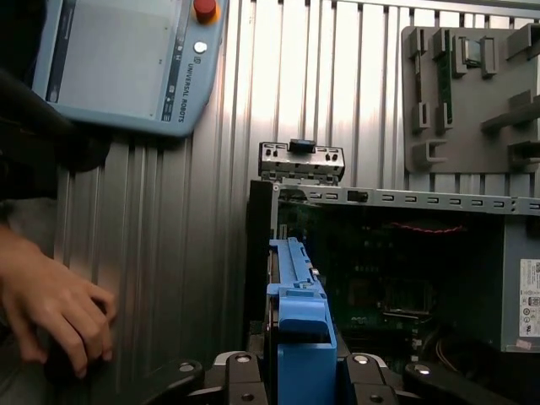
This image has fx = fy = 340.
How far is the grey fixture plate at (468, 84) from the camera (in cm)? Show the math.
Actual span ≈ 21.7 cm
Edge pixels: (471, 28), (471, 173)
Span in the image = 173 - 28 = 145 px
Distance = focal length × actual span / span in the image = 340 × 21.7 / 145 = 50.9 cm
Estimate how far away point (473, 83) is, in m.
0.491
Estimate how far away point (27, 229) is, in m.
0.617
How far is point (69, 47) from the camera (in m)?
0.436
